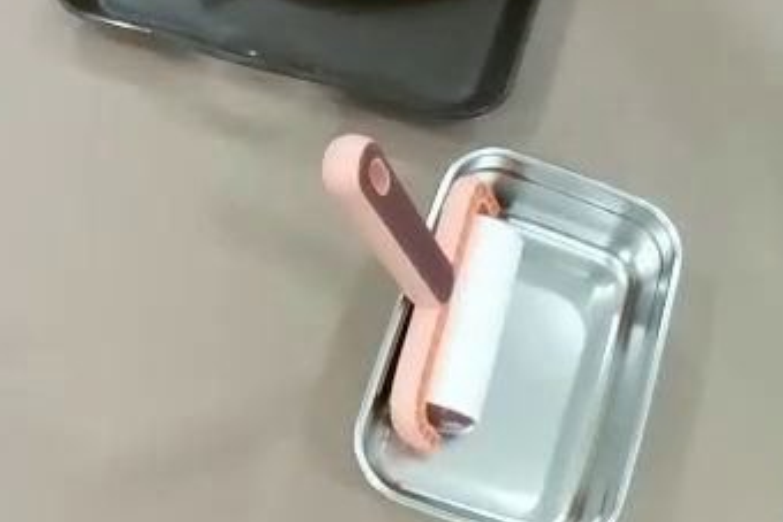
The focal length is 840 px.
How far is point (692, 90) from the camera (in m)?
0.517
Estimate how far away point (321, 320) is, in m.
0.426
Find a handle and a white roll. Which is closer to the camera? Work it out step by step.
Handle: at (360, 175), depth ≈ 28.4 cm
White roll: at (493, 256), depth ≈ 40.3 cm
Depths: 28.4 < 40.3
Answer: handle
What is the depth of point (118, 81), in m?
0.436
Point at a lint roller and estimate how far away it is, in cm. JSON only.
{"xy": [452, 272], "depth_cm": 38.1}
